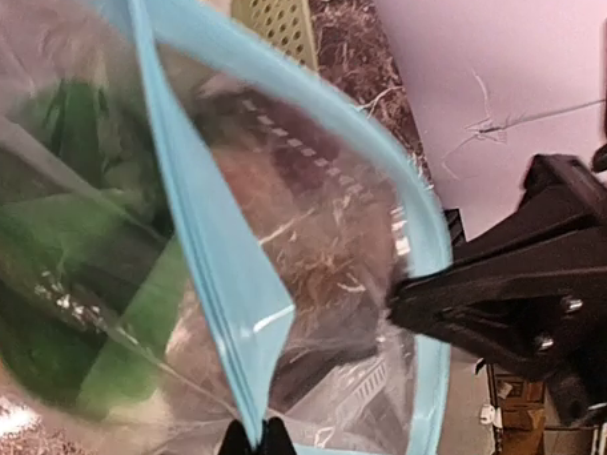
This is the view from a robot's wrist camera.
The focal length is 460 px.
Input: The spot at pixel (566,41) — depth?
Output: 23.2 in
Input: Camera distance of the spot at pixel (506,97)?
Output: 26.8 in
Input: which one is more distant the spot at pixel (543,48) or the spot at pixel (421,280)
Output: The spot at pixel (543,48)
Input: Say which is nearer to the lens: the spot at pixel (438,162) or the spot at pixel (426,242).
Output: The spot at pixel (426,242)
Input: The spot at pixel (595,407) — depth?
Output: 5.5 in
